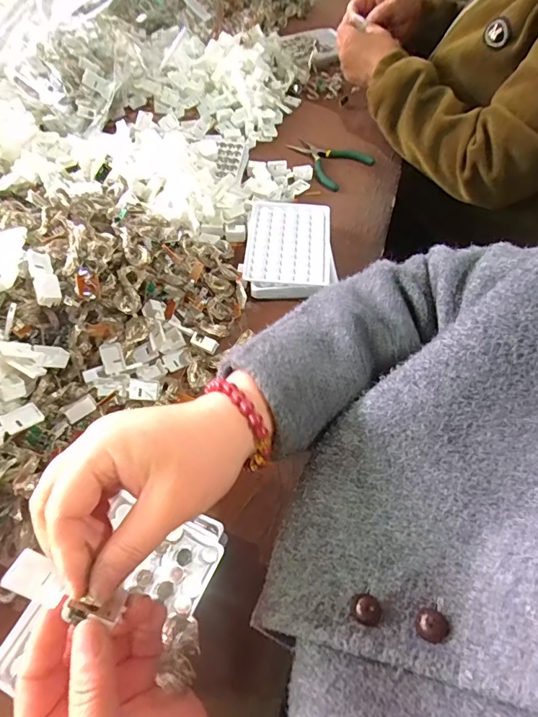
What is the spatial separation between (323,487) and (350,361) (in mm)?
78

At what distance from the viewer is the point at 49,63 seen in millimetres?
606

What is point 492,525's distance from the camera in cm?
22.0

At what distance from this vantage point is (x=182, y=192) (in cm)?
54.9

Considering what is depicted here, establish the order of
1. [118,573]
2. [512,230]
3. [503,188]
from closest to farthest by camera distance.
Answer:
[118,573] → [503,188] → [512,230]

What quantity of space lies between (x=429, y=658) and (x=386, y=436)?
0.345 ft

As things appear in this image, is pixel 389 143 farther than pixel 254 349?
Yes

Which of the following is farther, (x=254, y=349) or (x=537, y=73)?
(x=537, y=73)

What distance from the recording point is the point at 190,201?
1.783ft

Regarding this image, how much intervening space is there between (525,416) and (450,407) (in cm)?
3.3

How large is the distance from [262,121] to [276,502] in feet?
1.943

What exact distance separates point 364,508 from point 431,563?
0.043 metres

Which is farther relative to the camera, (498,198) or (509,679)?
(498,198)

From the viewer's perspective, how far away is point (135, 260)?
0.454 m

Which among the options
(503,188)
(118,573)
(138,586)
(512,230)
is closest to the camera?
(118,573)

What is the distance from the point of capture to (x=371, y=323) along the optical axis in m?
0.292

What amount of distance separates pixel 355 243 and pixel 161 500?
44.5cm

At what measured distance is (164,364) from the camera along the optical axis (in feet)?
1.462

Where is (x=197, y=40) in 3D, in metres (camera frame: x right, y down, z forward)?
(-0.124, -0.554, 0.765)

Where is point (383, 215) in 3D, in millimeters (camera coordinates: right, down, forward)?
(155, -194, 596)

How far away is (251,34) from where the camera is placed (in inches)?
31.44

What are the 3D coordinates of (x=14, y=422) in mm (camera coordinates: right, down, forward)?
(-199, 50, 344)

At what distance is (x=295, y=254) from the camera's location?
51.4cm
